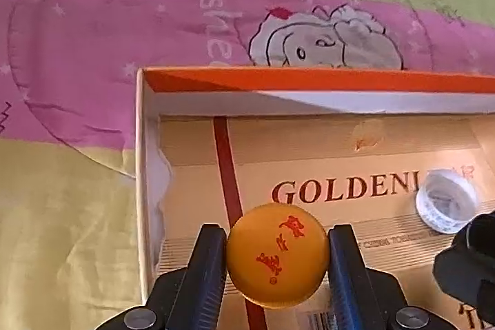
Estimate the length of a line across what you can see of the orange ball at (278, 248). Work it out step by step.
Real size: about 3.0 cm
Opposite edges: (278, 202), (278, 309)
Size in pixels = 309 - 202 = 107 px
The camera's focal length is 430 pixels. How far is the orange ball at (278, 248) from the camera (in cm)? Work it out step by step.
Distance from the camera = focal length * real size / size in pixels = 430 * 3.0 / 107 = 12.1 cm
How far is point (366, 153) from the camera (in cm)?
20.5
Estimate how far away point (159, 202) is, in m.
0.163
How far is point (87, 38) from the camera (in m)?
0.213
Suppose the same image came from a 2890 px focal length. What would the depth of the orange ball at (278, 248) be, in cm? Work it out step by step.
Distance from the camera = focal length * real size / size in pixels = 2890 * 3.0 / 107 = 81.0 cm
